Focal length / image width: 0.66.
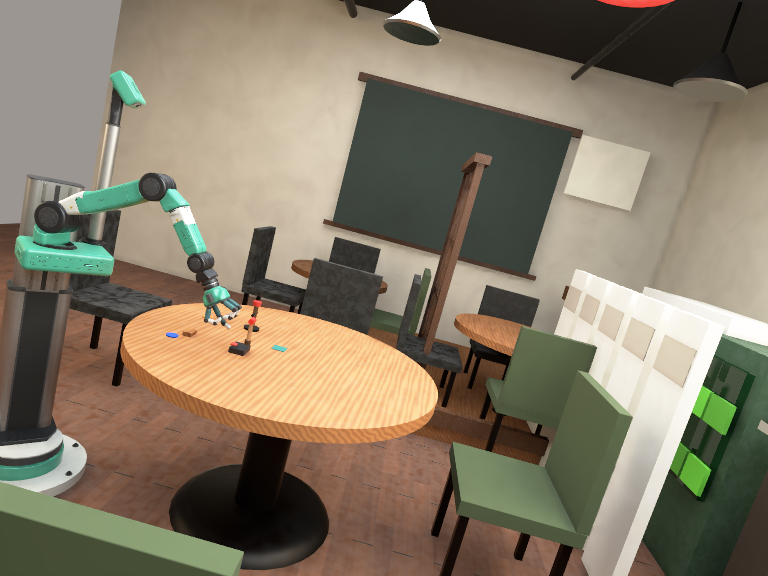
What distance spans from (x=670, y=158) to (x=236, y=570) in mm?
5762

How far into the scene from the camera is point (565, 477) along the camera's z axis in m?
2.094

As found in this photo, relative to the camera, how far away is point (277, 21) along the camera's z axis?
526.8cm

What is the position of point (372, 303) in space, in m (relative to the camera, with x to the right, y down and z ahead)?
(-0.077, 0.104, 3.444)

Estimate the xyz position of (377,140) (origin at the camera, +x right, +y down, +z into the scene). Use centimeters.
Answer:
(-6.7, -152.7, 531.0)

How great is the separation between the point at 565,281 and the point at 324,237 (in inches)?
103.79

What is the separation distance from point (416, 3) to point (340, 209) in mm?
2468

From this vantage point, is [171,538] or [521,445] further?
[521,445]

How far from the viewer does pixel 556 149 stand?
17.080 ft

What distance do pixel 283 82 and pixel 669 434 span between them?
4.815 metres

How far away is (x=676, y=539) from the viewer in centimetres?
255.3

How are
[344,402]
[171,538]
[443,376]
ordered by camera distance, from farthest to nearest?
[443,376]
[344,402]
[171,538]

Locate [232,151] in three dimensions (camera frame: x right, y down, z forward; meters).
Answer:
(-1.627, -1.466, 5.507)

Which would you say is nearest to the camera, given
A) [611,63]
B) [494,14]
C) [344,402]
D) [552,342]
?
[344,402]

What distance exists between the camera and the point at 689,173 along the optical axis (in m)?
5.233

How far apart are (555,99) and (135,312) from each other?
4.405m

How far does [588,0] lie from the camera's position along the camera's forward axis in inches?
150.14

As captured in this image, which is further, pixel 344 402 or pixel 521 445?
pixel 521 445

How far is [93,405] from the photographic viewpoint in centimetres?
270.8

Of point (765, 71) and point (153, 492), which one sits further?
point (765, 71)

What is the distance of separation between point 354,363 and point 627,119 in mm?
4469

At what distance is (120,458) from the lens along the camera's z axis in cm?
233.5

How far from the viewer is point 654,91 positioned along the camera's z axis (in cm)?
513.3
